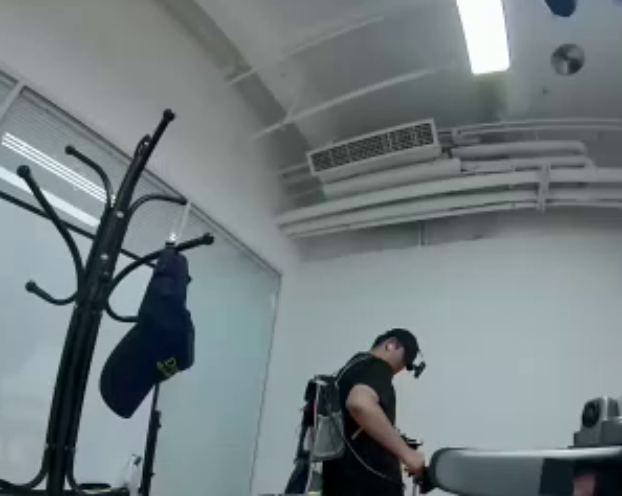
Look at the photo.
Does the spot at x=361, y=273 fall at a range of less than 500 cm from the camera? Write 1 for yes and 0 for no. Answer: 1
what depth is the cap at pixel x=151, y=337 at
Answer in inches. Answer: 16 in
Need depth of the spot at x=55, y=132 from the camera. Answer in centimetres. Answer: 122 cm
